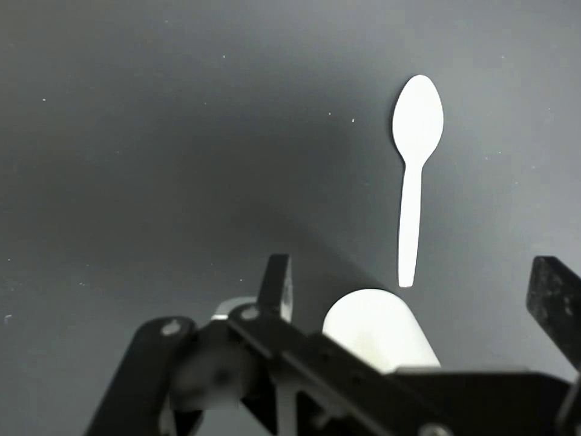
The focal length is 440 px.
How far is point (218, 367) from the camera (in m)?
0.11
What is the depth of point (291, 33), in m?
0.26
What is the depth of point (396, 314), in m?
0.30
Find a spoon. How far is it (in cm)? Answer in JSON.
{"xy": [416, 129], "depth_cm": 28.2}
